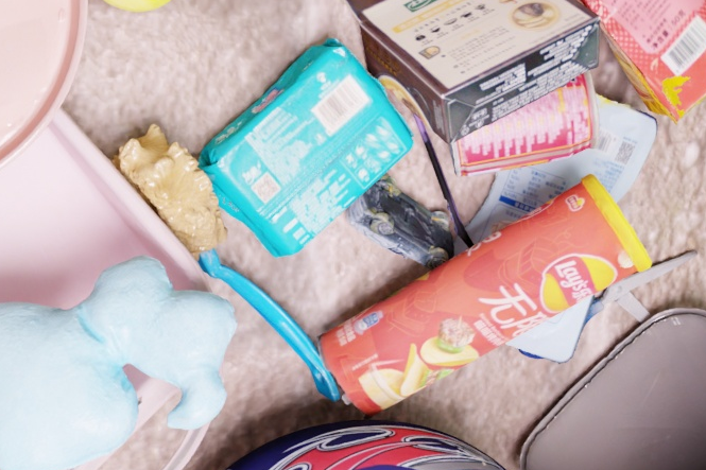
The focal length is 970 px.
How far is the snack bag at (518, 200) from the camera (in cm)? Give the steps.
Edge pixels: (608, 98), (512, 348)
Real span across the view ≈ 19.5 cm
Apparent span = sqrt((608 - 512)^2 + (348 - 98)^2) = 268 px
Distance = focal length * real span / apparent span = 970 * 19.5 / 268 = 70.6 cm
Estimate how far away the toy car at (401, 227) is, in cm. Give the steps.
Edge pixels: (360, 196), (453, 255)
Real span across the view ≈ 7.7 cm
Apparent span = sqrt((453 - 360)^2 + (255 - 196)^2) = 110 px
Distance = focal length * real span / apparent span = 970 * 7.7 / 110 = 67.9 cm
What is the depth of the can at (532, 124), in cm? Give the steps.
Edge pixels: (454, 168), (594, 95)
Real span across the view ≈ 10.6 cm
Apparent span = sqrt((594 - 454)^2 + (168 - 95)^2) = 158 px
Distance = focal length * real span / apparent span = 970 * 10.6 / 158 = 65.1 cm
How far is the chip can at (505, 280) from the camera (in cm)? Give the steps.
Edge pixels: (341, 392), (628, 221)
Real span across the view ≈ 22.5 cm
Apparent span = sqrt((628 - 341)^2 + (392 - 221)^2) = 334 px
Distance = focal length * real span / apparent span = 970 * 22.5 / 334 = 65.3 cm
